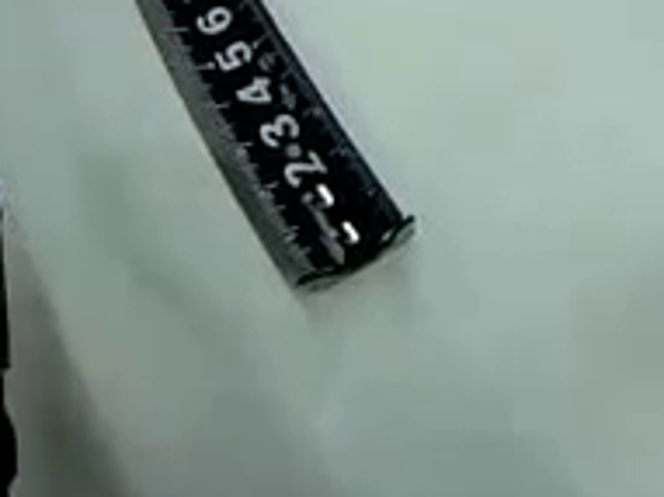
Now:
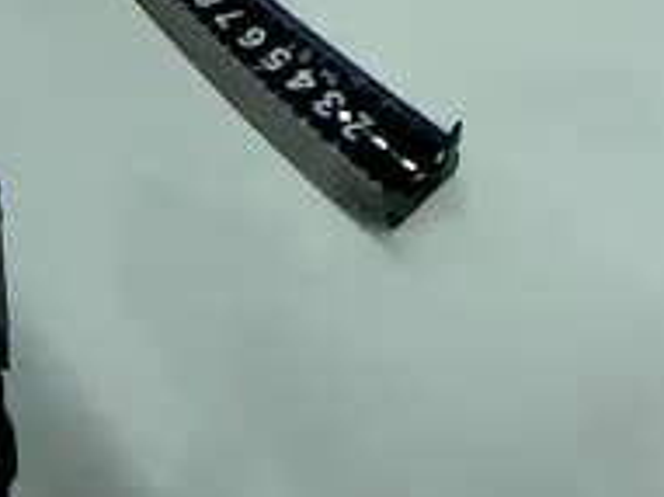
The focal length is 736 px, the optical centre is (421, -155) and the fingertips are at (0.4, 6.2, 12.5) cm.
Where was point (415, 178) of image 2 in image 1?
[350, 253]
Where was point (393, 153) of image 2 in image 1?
[336, 215]
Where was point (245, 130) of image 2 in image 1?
[192, 130]
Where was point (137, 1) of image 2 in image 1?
out of view
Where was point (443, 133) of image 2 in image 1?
[395, 213]
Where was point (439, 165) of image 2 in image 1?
[384, 242]
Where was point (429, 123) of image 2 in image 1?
[383, 193]
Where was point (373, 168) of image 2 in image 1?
[304, 233]
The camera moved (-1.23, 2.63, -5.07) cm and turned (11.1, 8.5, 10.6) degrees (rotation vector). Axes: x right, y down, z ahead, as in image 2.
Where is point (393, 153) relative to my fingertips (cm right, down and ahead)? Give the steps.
In image 1: (336, 215)
Lens distortion: noticeable, but triangulation still works here
With the camera's turn undone = (336, 215) rotated by (-11.1, -8.5, -10.6) degrees = (300, 450)
Disparity in y = 450 - 153 = 297 px
Pixels from centre = 450 - (-155) = 605 px
Depth = (focal length * move down - pixels from centre * move ahead) / disparity = (736 * 2.63 - 605 * (-5.07)) / 297 = (1935.68 - (-3067.35)) / 297 = 5003.03 / 297 = 16.8 cm
Right of the camera: about -0.7 cm
Down from the camera: about 7.6 cm
Offset = (right, down, depth) - fingertips = (-0.7, 7.6, 16.8) - (0.4, 6.2, 12.5) = (-1.1, 1.4, 4.3) cm
Between the fingers? no
